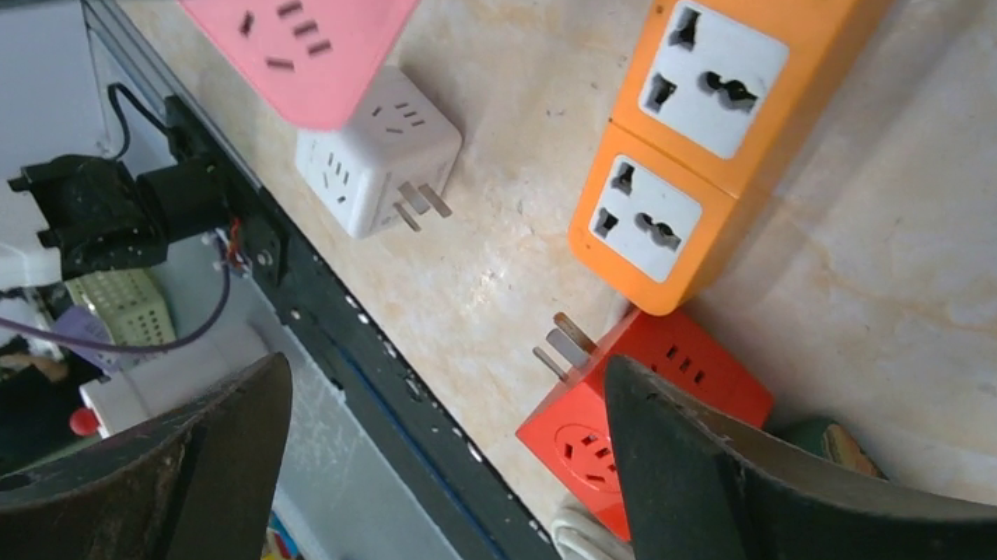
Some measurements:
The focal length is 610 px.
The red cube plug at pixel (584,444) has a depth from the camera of 213 millimetres.
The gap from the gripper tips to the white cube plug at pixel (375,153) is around 144 millimetres.
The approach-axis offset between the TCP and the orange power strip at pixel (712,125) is 63 millimetres.
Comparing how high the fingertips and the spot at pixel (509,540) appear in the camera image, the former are higher.
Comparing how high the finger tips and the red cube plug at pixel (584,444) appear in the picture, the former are higher.
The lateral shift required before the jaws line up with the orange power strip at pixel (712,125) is 74 millimetres right.
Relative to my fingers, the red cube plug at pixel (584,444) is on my right.
